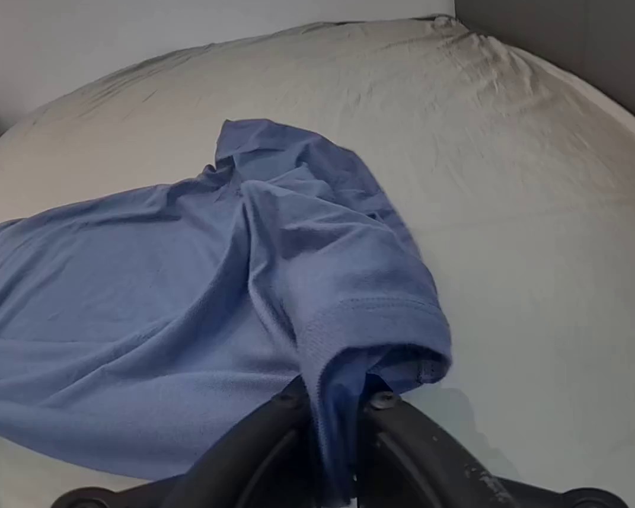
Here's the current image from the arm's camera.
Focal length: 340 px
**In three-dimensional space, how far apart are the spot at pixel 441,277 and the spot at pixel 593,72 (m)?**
Best guess: 0.559 m.

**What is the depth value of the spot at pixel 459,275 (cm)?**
Close to 25.2 cm.

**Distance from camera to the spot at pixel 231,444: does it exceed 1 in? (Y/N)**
Y.

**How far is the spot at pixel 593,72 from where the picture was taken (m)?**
0.413 m, roughly.

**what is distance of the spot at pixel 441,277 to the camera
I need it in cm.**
Estimated at 25.4 cm.

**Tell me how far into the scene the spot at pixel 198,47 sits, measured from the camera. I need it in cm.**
105.4 cm, roughly.

